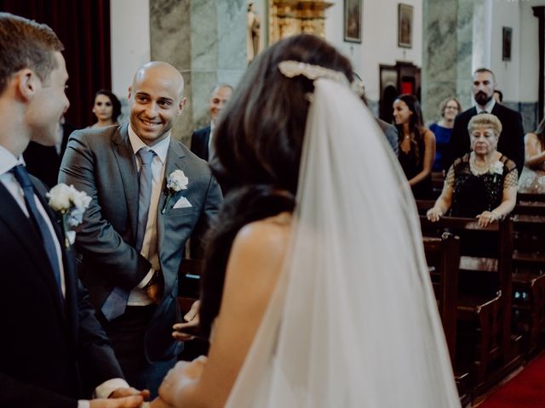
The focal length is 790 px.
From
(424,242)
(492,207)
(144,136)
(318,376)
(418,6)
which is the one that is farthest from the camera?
(418,6)

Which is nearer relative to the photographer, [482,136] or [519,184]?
[482,136]

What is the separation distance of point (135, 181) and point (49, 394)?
140 cm

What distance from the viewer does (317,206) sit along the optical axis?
1592 mm

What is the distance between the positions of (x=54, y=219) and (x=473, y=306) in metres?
3.29

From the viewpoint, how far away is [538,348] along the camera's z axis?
221 inches

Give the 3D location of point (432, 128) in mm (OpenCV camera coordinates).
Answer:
(1952, -921, 9688)

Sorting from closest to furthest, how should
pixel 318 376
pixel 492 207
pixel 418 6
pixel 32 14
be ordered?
pixel 318 376
pixel 492 207
pixel 32 14
pixel 418 6

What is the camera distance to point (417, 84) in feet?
46.1

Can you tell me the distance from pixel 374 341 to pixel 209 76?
16.4 ft

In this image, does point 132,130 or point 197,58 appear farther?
point 197,58

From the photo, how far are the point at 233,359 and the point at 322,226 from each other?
1.06 ft

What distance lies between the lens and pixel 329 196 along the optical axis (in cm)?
161

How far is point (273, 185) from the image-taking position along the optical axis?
1631 mm

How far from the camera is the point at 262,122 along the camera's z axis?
156 cm

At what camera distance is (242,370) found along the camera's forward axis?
5.23ft

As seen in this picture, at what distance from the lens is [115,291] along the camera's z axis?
302 cm

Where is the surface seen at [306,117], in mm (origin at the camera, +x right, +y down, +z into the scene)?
(68, -174, 1598)

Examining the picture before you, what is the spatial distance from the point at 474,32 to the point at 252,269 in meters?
10.9

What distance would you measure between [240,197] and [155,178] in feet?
5.06

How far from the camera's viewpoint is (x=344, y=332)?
1.63 m

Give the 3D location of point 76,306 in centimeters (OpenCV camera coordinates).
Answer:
(-49, 26, 198)

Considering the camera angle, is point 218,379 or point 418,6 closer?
point 218,379
